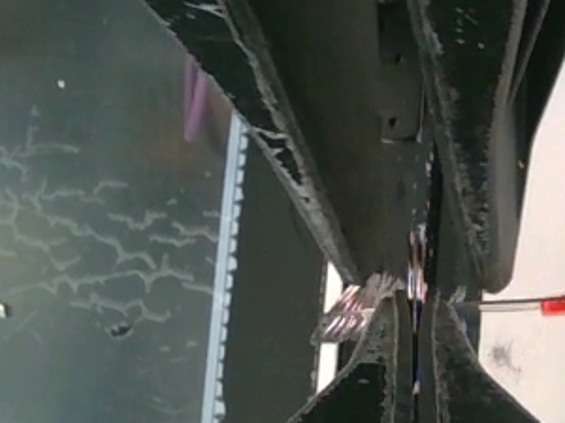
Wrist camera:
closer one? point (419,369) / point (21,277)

Point (419,369).

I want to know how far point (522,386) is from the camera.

18.2 in.

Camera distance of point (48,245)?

21.5 in.

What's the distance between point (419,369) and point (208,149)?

16.9 in.

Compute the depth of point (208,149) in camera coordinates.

20.7 in.

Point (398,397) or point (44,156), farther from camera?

Point (44,156).

